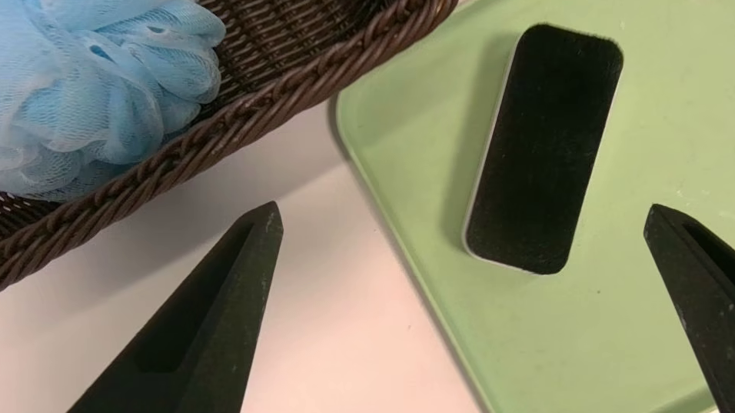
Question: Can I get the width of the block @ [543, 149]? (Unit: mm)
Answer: 56 mm wide.

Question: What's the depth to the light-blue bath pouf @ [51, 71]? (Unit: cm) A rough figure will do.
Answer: 19 cm, roughly.

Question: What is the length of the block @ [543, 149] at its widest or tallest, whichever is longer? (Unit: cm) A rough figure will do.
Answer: It's about 13 cm long.

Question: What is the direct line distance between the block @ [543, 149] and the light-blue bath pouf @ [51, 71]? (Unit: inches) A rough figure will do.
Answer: Somewhere around 9 in.

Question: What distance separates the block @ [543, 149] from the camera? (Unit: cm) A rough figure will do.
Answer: Close to 26 cm.

